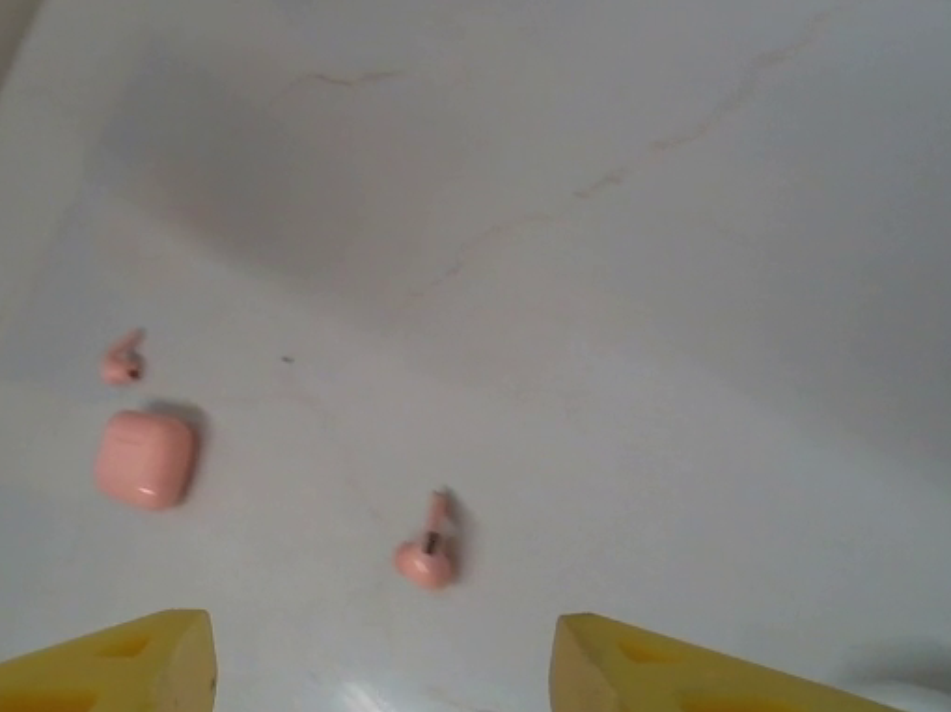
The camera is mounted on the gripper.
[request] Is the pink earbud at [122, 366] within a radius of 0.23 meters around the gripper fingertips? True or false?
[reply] false
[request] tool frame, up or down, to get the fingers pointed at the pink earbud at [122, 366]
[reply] down
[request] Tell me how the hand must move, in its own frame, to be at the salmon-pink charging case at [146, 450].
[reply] left by 0.108 meters, down by 0.106 meters, forward by 0.218 meters
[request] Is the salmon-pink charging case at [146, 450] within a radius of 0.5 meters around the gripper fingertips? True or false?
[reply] true
